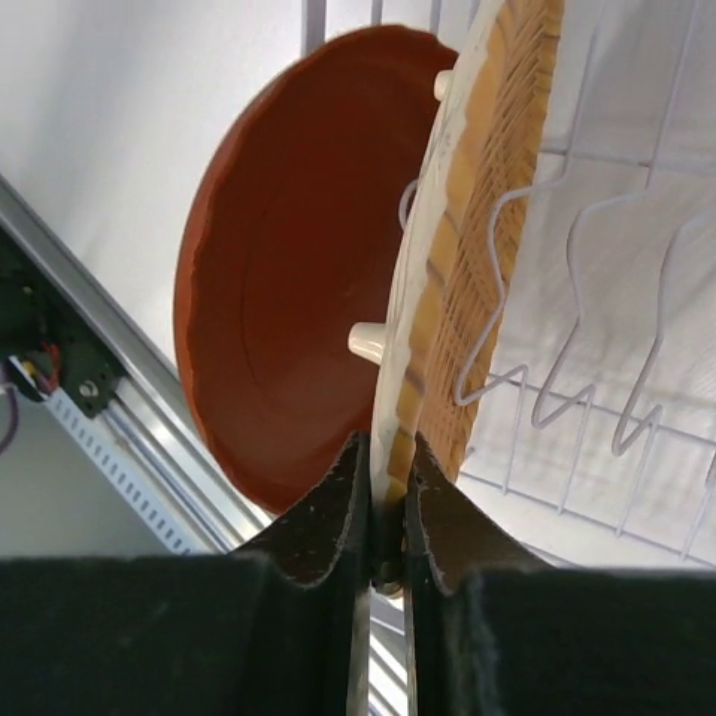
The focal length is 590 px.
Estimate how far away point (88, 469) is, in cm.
53.0
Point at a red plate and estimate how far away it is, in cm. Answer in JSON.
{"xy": [291, 237], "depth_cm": 19.7}
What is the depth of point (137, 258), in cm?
41.0
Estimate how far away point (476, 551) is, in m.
0.077
